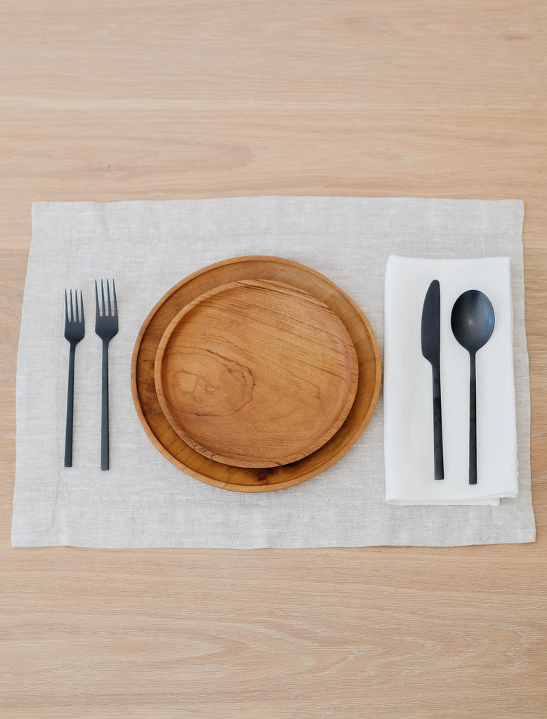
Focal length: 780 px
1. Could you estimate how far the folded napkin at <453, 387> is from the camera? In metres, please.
0.769
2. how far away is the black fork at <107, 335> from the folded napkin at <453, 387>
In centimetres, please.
35.0
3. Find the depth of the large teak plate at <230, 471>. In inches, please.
29.2
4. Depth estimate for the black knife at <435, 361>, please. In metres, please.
0.765
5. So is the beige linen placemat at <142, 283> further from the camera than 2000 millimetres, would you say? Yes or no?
No
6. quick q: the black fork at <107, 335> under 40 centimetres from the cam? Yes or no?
No
